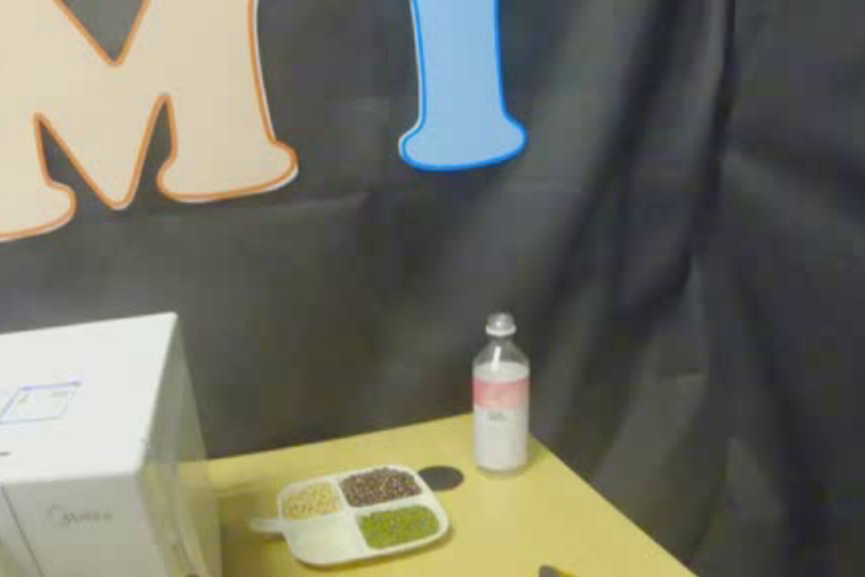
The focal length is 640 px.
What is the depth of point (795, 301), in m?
0.68
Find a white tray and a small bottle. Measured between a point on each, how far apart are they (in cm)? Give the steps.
White tray: at (325, 537), depth: about 56.6 cm
Small bottle: at (503, 377), depth: about 62.0 cm
Gap across the image: about 23.9 cm
Depth gap = 62.0 - 56.6 = 5.4 cm
Distance = sqrt(gap across the image^2 + depth gap^2) = sqrt(23.9^2 + 5.4^2) = 24.5 cm
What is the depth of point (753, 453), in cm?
77.6
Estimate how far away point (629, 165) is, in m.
0.76
